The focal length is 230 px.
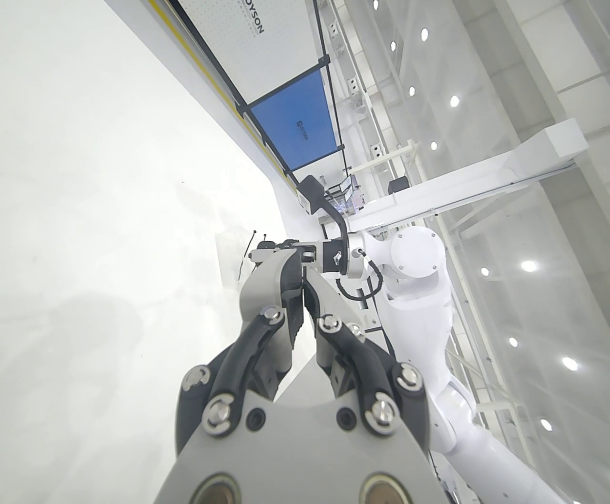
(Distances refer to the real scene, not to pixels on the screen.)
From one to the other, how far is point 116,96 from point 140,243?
187 millimetres

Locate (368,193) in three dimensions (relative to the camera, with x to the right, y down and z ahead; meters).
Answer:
(1.424, -1.345, 4.288)

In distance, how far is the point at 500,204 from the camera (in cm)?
286.4

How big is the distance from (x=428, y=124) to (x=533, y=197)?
2099 millimetres

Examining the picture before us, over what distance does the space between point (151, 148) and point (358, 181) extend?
442.9cm

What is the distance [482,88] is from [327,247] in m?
3.70

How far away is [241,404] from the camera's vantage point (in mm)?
63

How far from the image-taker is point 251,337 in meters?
0.08

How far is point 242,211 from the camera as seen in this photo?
50.8 cm

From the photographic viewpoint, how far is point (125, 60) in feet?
0.91

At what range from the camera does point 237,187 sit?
0.51m

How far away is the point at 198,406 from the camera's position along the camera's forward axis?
6.6 centimetres

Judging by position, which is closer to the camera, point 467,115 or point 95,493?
point 95,493

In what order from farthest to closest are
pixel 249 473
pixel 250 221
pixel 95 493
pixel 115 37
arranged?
pixel 250 221 → pixel 115 37 → pixel 95 493 → pixel 249 473

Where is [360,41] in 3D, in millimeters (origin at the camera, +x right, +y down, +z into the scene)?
(1239, -4198, 4040)

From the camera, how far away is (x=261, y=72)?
5.949 feet

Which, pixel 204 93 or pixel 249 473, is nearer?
pixel 249 473

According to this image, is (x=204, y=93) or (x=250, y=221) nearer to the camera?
(x=250, y=221)

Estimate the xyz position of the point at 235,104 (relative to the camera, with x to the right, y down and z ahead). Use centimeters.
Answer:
(-59.9, -158.3, 218.1)

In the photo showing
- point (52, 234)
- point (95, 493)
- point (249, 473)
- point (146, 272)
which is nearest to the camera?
point (249, 473)

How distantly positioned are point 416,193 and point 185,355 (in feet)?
10.49

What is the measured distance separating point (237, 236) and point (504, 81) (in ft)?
11.49

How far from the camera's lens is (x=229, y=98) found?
2.11m
